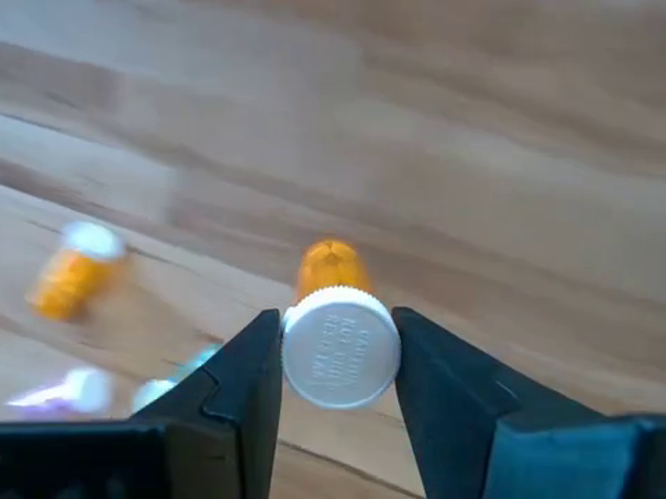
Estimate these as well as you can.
How far does the camera sit from the point at (x=328, y=157)? Answer in inches. Answer in JSON.

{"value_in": 9.3}

Distance of the point at (x=97, y=21) from the lens? Answer in inches. Answer in JSON.

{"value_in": 10.0}

Please report the distance between the lens and the point at (x=67, y=94). Answer in inches. Answer in JSON.

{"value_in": 10.4}

How far off is the point at (x=50, y=397) from whoever took this picture? Answer in inches. Answer in JSON.

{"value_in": 11.7}

Checking: how far is the point at (x=548, y=334) from the point at (x=122, y=366)? Answer in inches. Answer in JSON.

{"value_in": 9.8}

